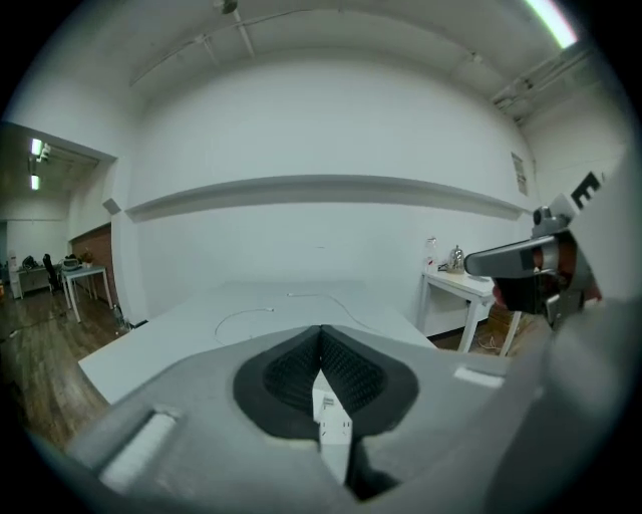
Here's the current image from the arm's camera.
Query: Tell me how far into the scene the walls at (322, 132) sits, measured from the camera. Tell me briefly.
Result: About 93.9cm from the camera.
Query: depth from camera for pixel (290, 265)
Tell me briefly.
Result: About 116.5cm from the camera.
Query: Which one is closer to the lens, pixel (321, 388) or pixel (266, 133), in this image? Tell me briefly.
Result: Pretty sure it's pixel (321, 388).
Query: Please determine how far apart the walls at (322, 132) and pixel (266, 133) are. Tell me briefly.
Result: approx 43.6cm
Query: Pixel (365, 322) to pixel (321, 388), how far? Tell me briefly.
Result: That's roughly 29.7cm.
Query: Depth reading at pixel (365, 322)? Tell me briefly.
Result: Approximately 50.4cm.
